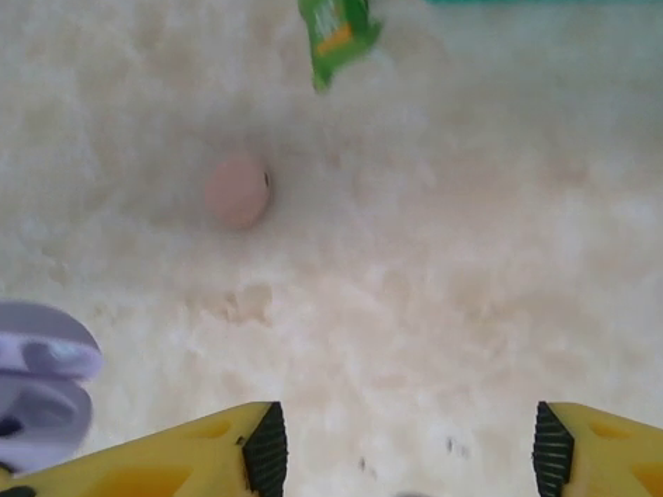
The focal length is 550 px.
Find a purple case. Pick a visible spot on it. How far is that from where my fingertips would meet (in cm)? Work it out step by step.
Where the fingertips would meet: pixel (411, 429), depth: about 9.3 cm
Purple case: pixel (21, 337), depth: about 15.7 cm
Ahead = object depth - fingertip depth = 15.7 - 9.3 = 6.4 cm
Right of the fingertips: about -11.1 cm
Down from the fingertips: about -0.2 cm
Total distance = sqrt(ahead^2 + right^2 + down^2) = sqrt(6.4^2 + (-11.1)^2 + (-0.2)^2) = 12.8 cm
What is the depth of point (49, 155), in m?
0.500
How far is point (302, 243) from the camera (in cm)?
35.4
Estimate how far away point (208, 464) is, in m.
0.068
